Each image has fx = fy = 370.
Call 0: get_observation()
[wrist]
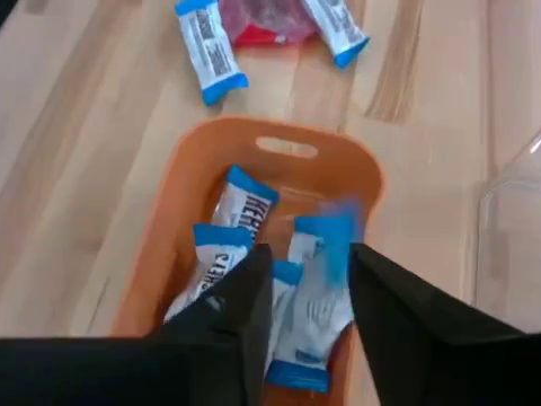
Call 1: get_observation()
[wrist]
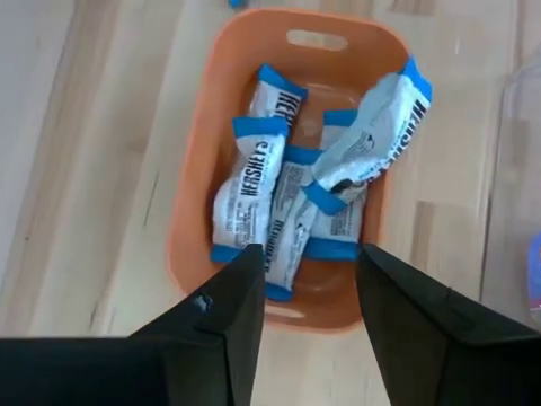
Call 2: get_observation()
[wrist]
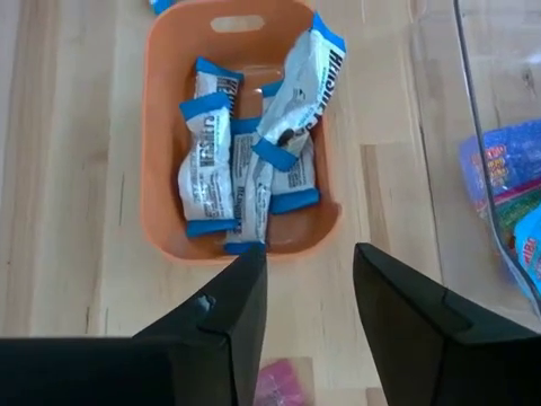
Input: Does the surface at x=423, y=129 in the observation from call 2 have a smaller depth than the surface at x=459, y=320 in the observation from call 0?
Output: No
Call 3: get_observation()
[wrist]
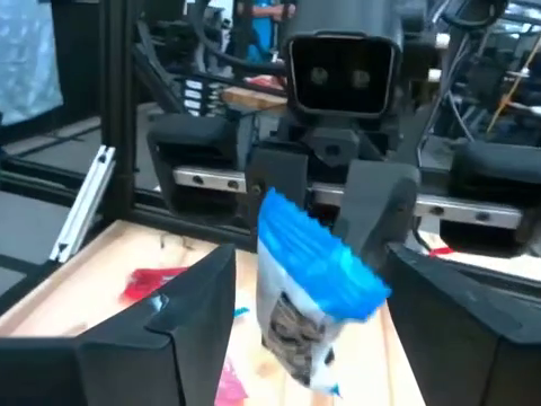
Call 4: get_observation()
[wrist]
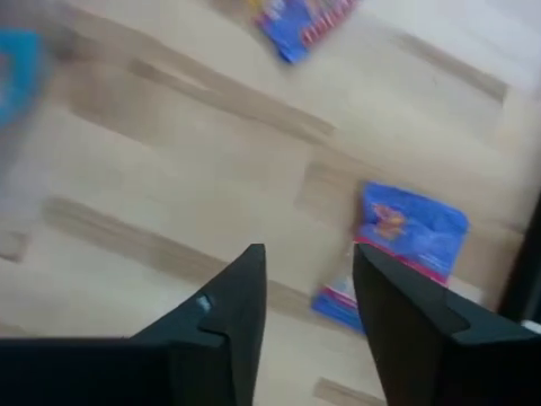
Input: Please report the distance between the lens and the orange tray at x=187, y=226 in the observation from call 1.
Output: 18.4 cm
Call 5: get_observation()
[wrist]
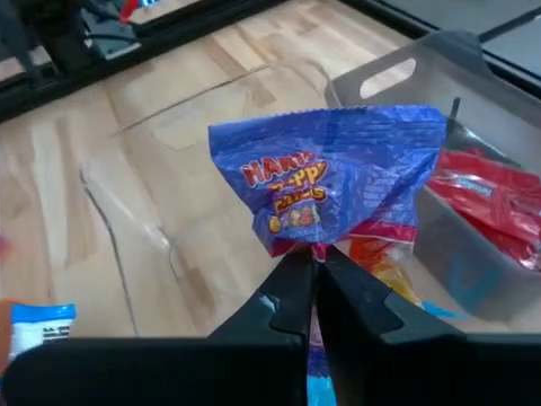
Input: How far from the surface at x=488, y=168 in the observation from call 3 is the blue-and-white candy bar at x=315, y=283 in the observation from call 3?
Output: 10.1 cm
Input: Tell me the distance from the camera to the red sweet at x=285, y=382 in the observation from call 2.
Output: 21.9 cm
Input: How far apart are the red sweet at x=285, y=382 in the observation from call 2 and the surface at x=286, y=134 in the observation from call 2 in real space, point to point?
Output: 14.7 cm
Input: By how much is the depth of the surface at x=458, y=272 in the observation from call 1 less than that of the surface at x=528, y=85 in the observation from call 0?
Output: 4.2 cm
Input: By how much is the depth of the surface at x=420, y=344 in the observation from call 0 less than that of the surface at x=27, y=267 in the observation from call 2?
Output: 18.1 cm
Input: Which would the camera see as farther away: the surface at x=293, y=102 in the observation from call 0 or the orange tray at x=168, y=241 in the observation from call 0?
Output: The surface at x=293, y=102 in the observation from call 0
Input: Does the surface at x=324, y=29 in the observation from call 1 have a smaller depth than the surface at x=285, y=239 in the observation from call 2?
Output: Yes
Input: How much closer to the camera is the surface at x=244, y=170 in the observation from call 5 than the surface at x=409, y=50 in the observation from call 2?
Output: 16.5 cm
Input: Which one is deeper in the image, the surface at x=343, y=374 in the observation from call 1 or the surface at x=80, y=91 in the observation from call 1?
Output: The surface at x=80, y=91 in the observation from call 1
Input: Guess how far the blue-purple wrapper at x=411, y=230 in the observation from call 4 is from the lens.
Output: 22.1 cm
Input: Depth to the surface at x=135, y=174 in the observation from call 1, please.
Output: 24.0 cm
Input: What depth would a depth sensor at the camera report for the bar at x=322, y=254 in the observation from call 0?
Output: 19.7 cm
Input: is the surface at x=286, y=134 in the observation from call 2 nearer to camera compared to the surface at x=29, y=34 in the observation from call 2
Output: Yes
